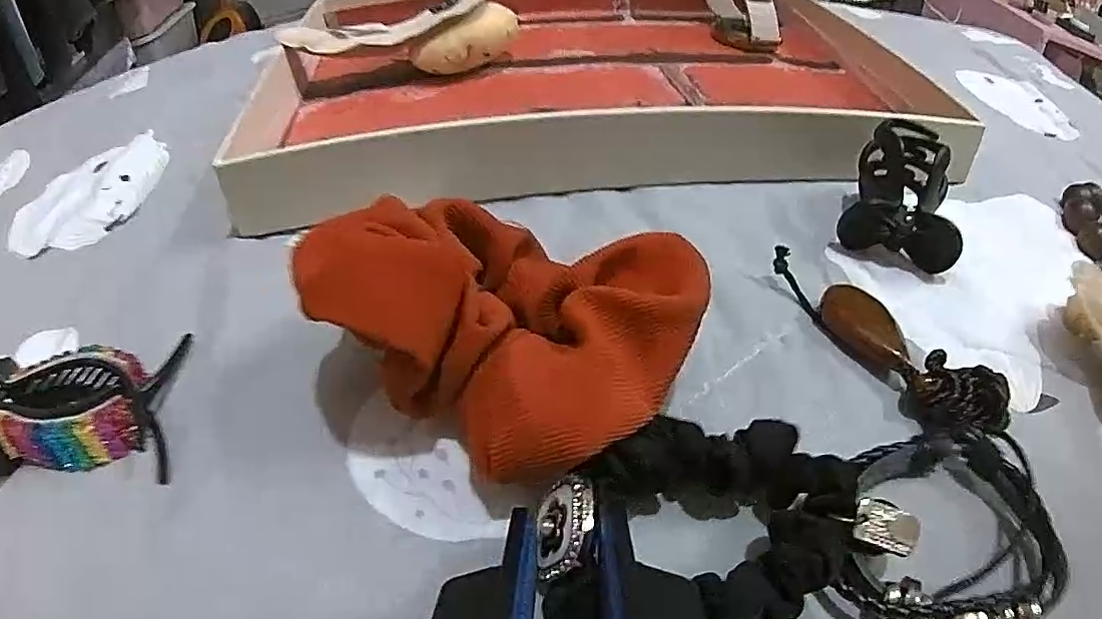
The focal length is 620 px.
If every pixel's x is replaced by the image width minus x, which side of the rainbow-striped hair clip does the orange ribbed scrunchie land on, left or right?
left
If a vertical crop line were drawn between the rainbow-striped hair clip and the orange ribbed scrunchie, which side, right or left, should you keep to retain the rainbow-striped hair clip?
left
